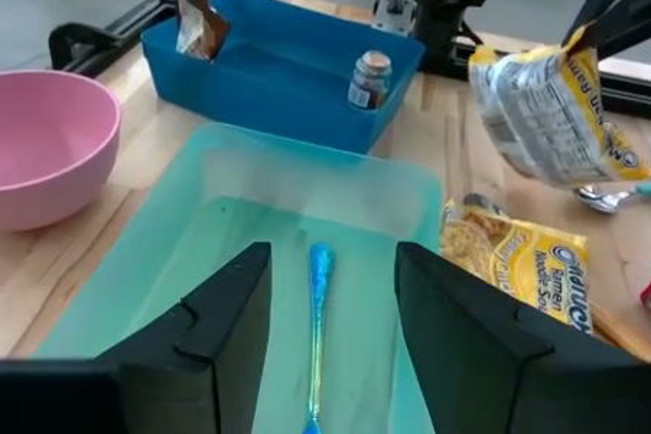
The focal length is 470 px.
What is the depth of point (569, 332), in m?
0.065
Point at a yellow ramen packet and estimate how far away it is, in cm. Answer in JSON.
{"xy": [544, 110], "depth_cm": 33.4}
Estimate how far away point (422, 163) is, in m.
0.462
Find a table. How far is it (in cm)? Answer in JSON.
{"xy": [442, 146], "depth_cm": 48.8}
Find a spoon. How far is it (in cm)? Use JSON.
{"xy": [319, 293], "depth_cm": 32.6}
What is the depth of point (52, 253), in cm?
33.7
